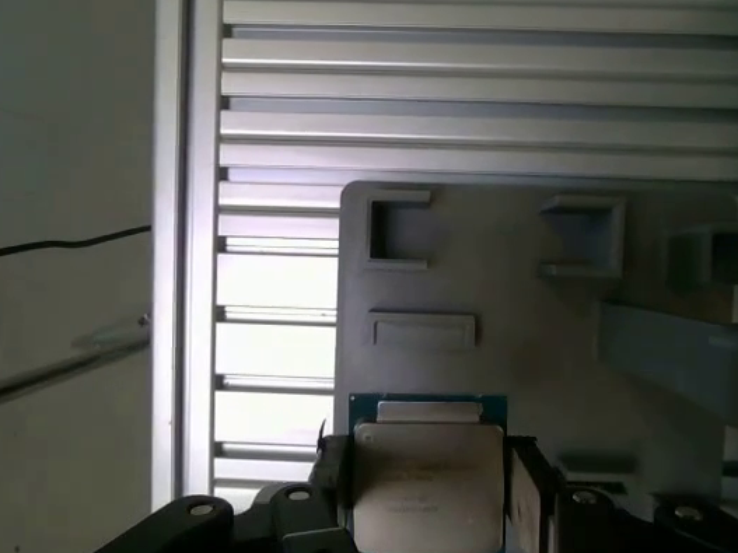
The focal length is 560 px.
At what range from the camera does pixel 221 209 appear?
317mm

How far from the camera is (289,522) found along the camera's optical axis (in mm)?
103

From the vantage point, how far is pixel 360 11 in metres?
0.309

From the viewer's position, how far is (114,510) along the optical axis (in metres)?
1.199

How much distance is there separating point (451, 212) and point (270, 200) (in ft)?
0.333

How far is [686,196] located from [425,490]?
0.236 m

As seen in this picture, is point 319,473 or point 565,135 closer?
point 319,473

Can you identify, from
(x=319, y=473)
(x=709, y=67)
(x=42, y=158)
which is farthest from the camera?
(x=42, y=158)

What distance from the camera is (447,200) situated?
30.2 centimetres

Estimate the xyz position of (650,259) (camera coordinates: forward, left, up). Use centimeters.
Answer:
(29.7, -15.4, 0.9)

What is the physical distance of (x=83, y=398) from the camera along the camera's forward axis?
3.906ft

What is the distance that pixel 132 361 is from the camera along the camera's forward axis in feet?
3.870

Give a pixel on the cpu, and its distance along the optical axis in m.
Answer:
[429, 482], 0.154 m

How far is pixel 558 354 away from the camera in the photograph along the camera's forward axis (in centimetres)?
30.1

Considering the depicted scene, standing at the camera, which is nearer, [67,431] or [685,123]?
[685,123]

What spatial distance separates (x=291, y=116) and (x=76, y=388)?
1104mm

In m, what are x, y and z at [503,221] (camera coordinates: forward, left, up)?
(0.300, -0.073, 0.030)

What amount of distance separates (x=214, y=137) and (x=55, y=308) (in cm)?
105.9
